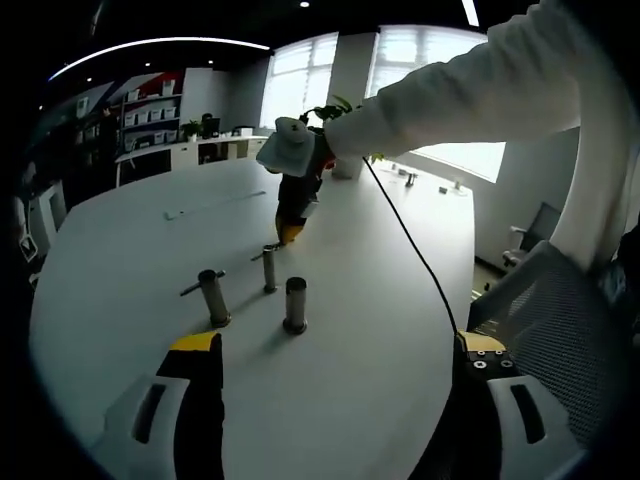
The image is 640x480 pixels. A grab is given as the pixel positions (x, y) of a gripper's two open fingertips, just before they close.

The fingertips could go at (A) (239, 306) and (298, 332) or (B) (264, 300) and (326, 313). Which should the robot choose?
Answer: B

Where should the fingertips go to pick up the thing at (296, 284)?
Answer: [[276, 315], [313, 296]]

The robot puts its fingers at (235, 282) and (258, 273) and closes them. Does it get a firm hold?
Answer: No

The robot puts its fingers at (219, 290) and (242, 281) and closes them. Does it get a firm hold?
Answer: No

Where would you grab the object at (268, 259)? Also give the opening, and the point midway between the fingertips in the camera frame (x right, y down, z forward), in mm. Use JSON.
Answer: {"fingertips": [[258, 273], [279, 264]], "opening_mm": 30, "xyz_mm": [-77, 30, 246]}

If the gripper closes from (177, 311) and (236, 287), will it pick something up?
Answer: Yes

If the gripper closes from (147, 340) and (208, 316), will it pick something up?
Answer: No

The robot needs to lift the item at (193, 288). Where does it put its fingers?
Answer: [[181, 311], [233, 289]]

